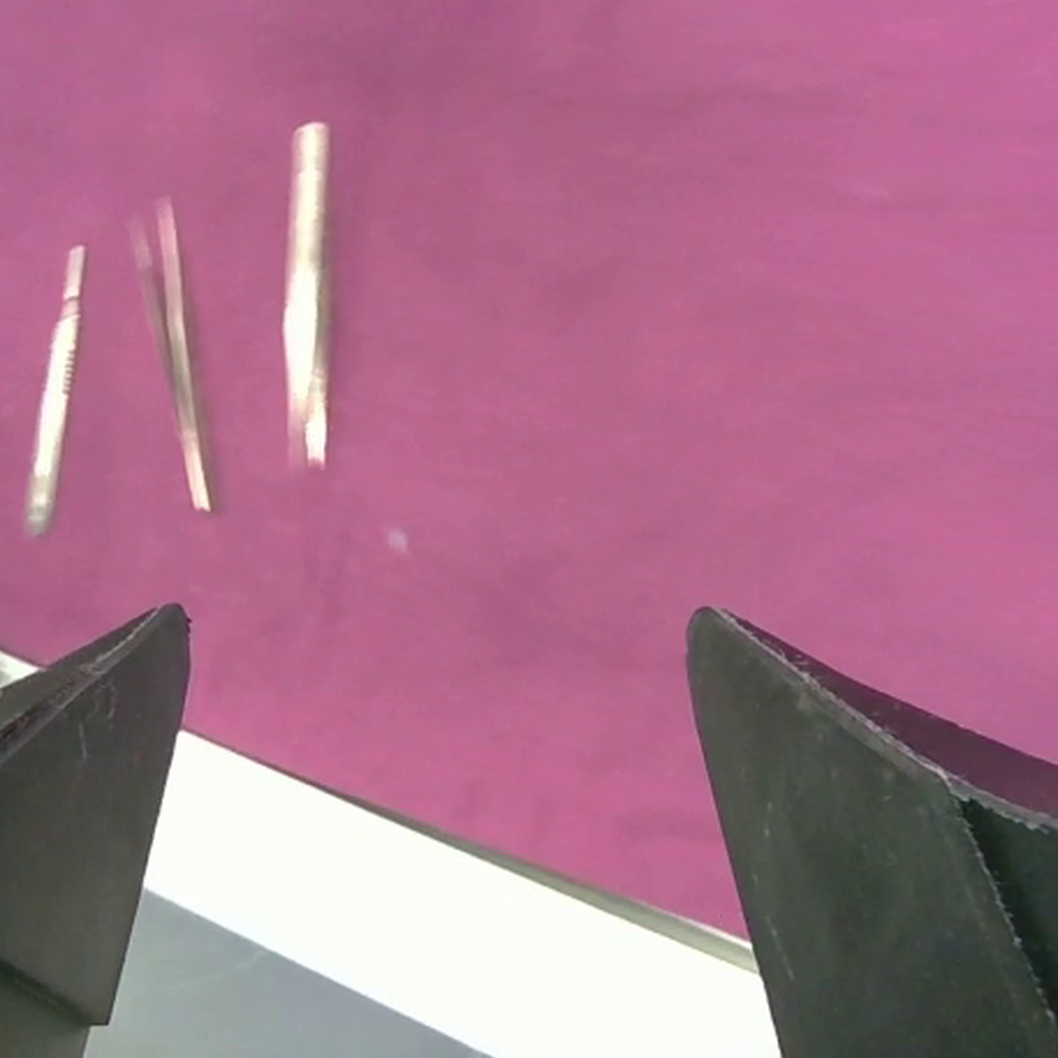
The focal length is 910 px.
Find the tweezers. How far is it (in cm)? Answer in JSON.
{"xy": [68, 327], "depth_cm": 40.3}
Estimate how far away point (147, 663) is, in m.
0.129
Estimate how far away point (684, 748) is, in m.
0.347
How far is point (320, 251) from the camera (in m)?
0.357
